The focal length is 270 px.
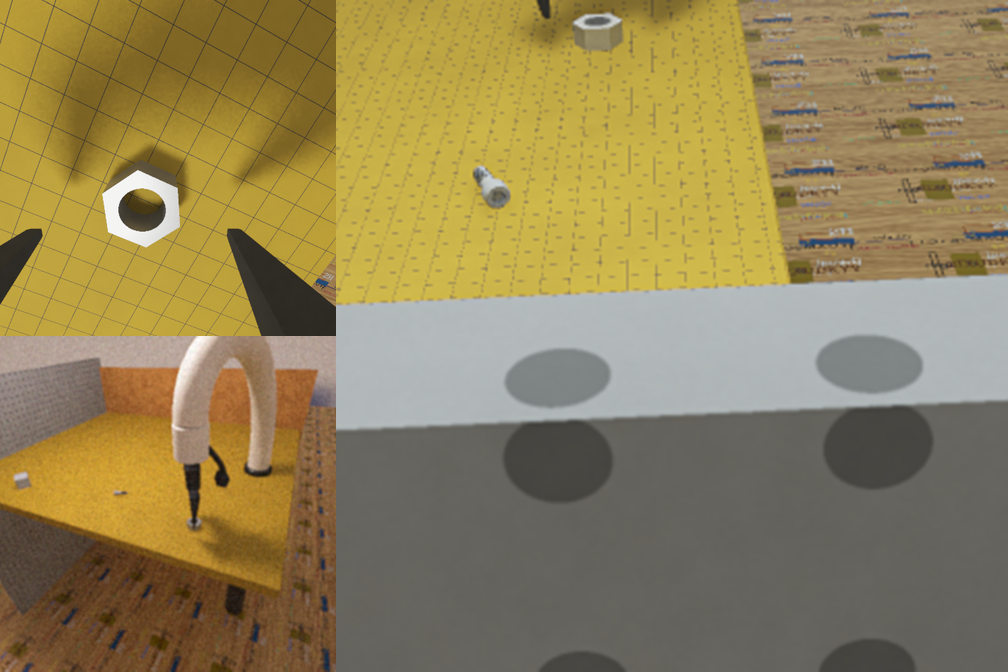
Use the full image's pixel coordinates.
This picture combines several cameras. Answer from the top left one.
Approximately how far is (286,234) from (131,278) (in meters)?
0.09

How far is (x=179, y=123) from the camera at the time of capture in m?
0.12

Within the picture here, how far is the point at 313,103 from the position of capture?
122 mm

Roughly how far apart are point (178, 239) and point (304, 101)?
9.0cm

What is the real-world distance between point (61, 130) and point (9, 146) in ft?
0.09

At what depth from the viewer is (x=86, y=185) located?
131 mm

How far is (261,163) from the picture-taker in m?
0.13

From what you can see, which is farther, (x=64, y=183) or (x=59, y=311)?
(x=59, y=311)

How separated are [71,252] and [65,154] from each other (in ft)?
0.17

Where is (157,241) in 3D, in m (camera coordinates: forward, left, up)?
(0.141, 0.005, -0.039)

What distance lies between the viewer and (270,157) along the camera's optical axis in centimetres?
12.9

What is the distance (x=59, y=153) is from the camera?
4.95 inches

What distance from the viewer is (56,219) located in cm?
13.6

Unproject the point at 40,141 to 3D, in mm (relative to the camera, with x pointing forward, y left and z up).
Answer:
(124, 59, 12)

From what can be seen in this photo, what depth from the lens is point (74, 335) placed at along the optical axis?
6.23 inches

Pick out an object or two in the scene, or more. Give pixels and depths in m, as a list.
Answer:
- nut [136,222]: 0.127 m

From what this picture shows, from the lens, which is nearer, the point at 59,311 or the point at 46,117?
the point at 46,117
